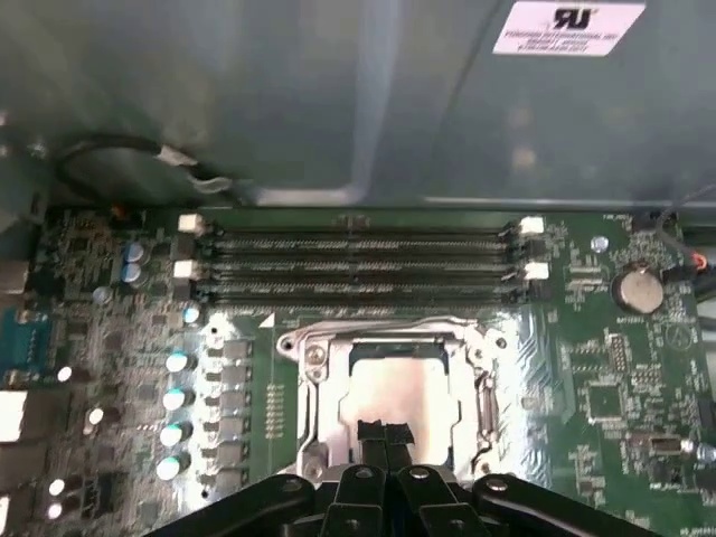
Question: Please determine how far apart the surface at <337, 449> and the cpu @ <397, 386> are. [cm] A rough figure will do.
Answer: 4

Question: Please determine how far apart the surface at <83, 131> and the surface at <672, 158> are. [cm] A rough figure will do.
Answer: 22

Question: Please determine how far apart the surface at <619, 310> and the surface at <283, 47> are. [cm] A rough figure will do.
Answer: 19

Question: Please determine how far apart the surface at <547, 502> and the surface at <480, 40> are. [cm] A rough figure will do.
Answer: 11

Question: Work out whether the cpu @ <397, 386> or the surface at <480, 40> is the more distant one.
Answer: cpu @ <397, 386>

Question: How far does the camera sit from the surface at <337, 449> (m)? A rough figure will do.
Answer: 0.18

